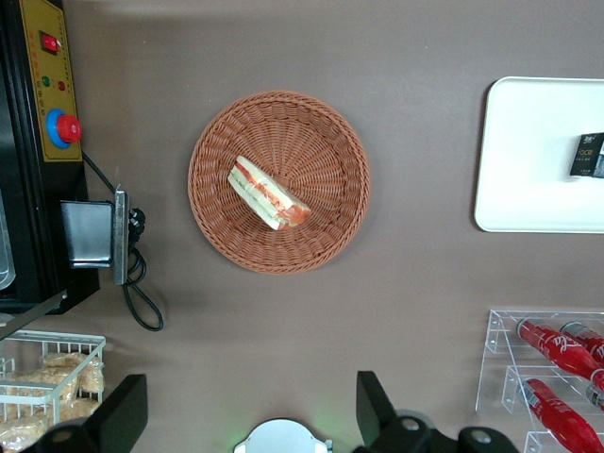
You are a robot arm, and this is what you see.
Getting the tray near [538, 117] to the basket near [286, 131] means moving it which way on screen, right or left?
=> left
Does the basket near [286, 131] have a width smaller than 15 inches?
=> Yes
